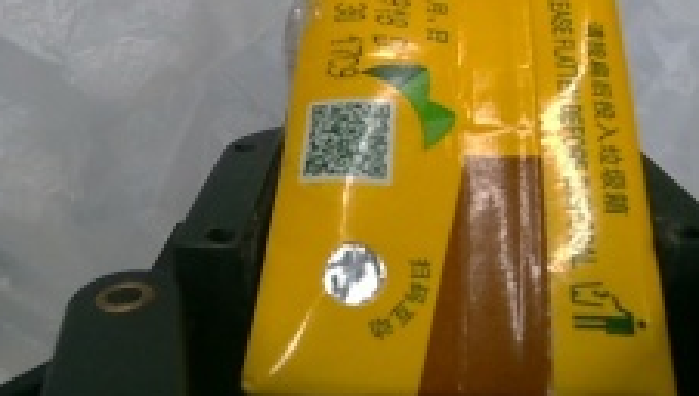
How far is the point at (51,276) from me, looking through this camera?
[1] 18 cm [2] 25 cm
[1] 18 cm
How far is the point at (561,218) from me, looking through this camera?
[1] 7 cm [2] 3 cm
[1] 7 cm
How far is the point at (205,72) from me, looking through this camera?
[1] 39 cm [2] 20 cm
[2] 20 cm
How far is the point at (351,174) from me, looking through this camera?
[1] 3 cm [2] 4 cm [3] 7 cm
[3] 7 cm
How far is the point at (570,85) from me, looking through this camera?
[1] 4 cm [2] 8 cm
[2] 8 cm
How far is the point at (397,202) from me, looking through this camera?
[1] 14 cm [2] 7 cm
[2] 7 cm
What's the z-distance of the point at (1,329) from the camera?
[1] 29 cm [2] 17 cm
[2] 17 cm
